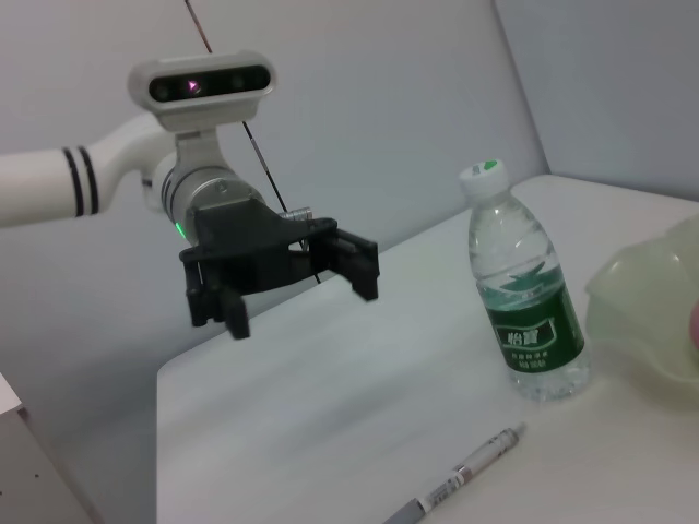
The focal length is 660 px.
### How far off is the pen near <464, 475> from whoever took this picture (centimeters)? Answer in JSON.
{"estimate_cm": 44.0}

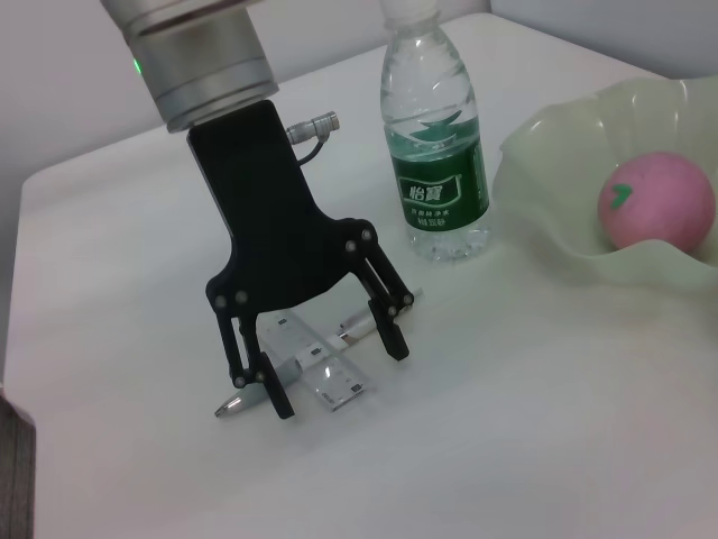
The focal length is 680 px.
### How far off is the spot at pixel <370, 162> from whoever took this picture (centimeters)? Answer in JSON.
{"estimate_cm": 61.1}

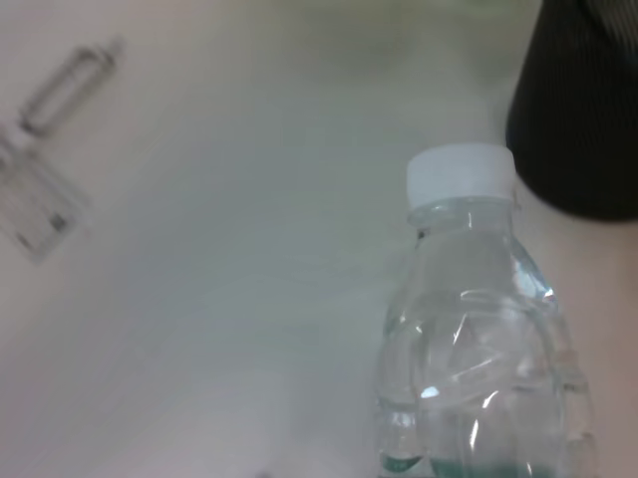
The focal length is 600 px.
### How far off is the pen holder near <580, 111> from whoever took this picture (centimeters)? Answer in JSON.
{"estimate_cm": 19.3}

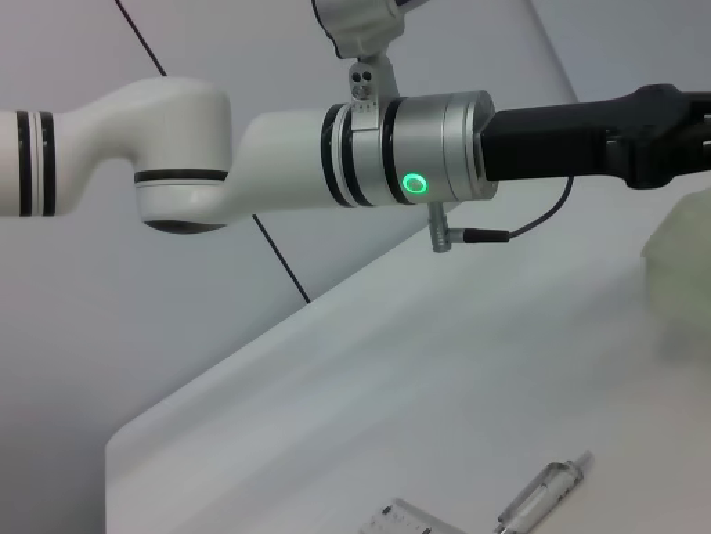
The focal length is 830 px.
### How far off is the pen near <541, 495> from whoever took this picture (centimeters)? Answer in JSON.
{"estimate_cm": 41.1}

